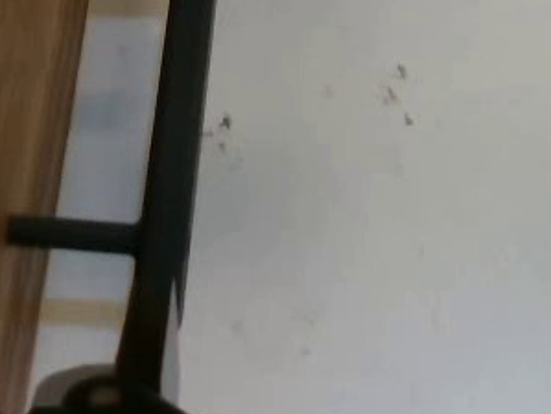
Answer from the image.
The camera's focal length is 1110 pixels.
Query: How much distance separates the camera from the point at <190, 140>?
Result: 0.346 m.
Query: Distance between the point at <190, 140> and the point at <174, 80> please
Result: 0.021 m.
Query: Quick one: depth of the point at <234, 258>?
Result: 0.405 m.
